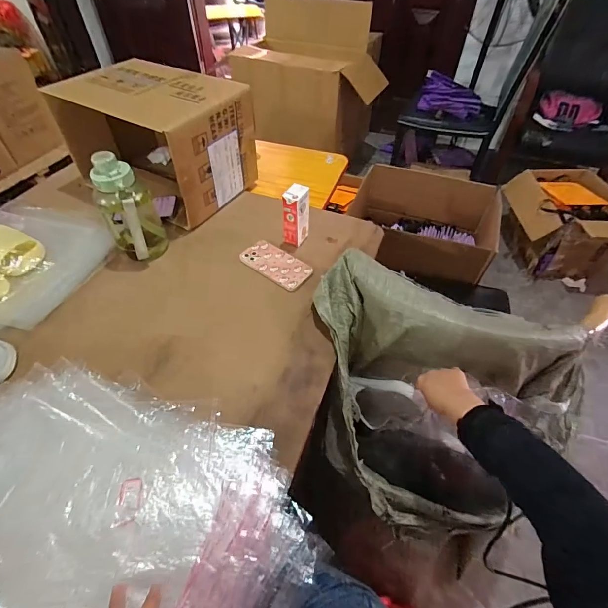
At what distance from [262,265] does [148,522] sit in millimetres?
495

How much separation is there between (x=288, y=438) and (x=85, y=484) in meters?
0.270

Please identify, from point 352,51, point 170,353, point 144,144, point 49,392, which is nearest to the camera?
point 49,392

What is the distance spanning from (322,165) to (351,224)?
0.337m

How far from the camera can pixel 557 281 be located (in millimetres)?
1506

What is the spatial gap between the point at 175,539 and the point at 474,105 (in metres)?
1.974

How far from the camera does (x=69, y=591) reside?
358 millimetres

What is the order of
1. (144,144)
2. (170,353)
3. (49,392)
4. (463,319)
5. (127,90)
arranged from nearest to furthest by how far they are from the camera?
1. (49,392)
2. (463,319)
3. (170,353)
4. (127,90)
5. (144,144)

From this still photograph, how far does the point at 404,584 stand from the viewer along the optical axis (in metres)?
0.755

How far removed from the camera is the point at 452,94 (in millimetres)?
1688

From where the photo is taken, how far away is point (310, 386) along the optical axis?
1.919 ft

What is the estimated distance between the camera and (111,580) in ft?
1.206

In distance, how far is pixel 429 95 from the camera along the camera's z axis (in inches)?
67.56

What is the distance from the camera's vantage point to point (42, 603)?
0.350m

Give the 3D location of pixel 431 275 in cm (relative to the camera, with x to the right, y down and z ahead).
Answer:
(40.5, -8.8, 107.7)

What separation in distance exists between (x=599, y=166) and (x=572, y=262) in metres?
0.635

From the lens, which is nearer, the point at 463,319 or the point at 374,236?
the point at 463,319

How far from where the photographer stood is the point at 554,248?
1.393 metres

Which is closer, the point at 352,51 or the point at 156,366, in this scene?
the point at 156,366

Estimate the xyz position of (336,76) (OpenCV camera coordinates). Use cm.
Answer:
(15.1, -104.3, 157.6)

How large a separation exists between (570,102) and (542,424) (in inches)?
66.80

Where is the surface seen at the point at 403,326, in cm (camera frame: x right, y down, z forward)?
(17.6, 4.1, 59.8)

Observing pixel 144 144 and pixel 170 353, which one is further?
pixel 144 144
